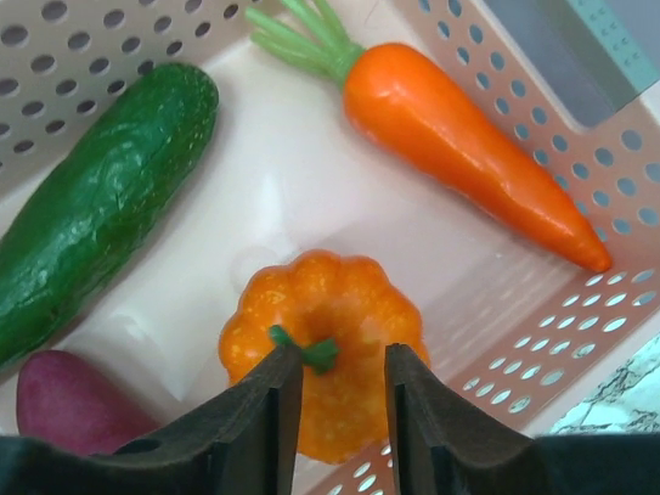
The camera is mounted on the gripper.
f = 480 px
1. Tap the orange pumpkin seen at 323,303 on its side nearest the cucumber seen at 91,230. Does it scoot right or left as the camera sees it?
right
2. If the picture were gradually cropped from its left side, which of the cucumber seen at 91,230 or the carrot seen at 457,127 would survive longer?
the carrot
